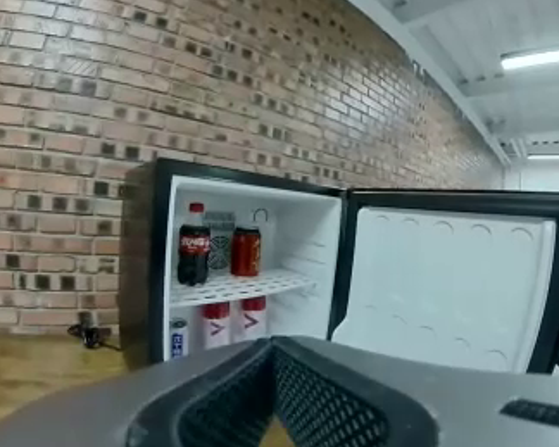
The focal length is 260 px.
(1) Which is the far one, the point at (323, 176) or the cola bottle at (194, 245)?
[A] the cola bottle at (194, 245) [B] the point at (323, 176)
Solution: B
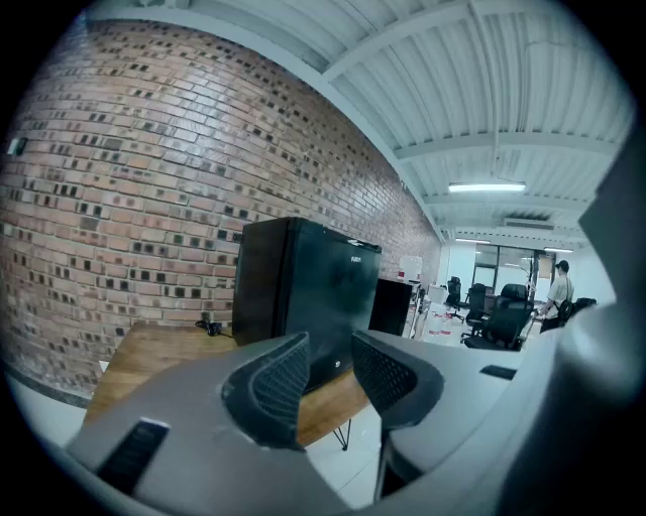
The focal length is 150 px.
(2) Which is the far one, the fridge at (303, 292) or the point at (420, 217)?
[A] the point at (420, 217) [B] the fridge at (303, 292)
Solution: A
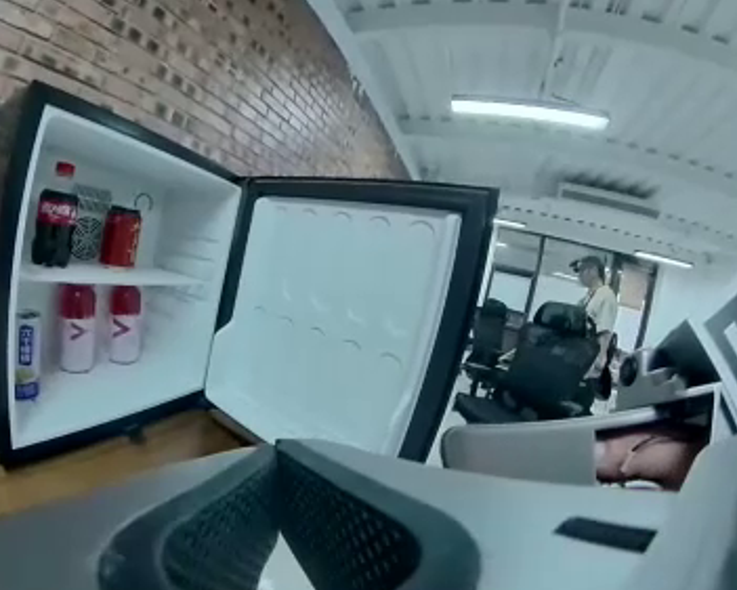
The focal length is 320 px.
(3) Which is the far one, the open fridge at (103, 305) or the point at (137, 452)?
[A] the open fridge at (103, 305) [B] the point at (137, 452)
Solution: A
